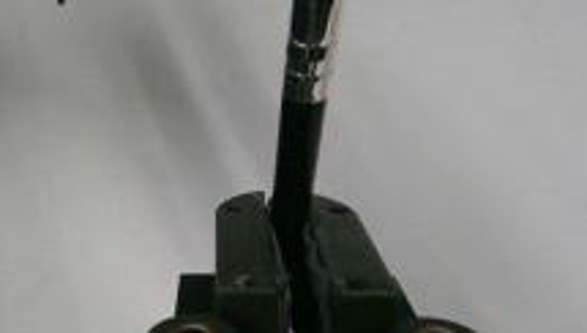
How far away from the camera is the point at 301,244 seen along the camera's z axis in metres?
0.099

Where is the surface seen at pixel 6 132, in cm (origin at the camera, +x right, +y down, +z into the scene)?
(-15.3, -1.9, 30.3)

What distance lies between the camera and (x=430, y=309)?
225 mm

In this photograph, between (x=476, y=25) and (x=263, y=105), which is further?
(x=476, y=25)

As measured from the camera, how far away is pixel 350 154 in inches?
10.77

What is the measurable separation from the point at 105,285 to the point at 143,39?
15.6 centimetres

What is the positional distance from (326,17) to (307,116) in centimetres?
1.4

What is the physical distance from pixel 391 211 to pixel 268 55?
115 mm

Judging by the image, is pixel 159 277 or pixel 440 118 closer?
pixel 159 277

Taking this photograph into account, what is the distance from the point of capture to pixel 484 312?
0.730 ft

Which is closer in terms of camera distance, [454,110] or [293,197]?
[293,197]

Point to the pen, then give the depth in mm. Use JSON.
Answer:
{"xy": [307, 75], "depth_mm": 86}

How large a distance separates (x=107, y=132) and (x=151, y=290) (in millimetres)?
97

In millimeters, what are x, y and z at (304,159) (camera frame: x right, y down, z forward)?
(1, -1, 93)

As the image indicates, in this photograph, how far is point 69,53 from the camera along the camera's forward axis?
1.107ft

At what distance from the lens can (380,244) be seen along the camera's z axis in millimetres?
243

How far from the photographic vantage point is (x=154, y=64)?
324 mm

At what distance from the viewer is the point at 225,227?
98mm
